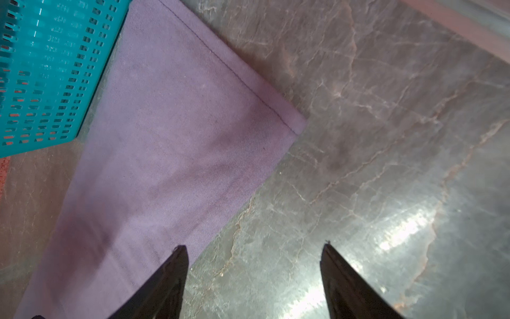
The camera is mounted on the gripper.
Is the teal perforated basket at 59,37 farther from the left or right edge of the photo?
right
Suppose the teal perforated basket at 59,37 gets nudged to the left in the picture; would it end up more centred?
no
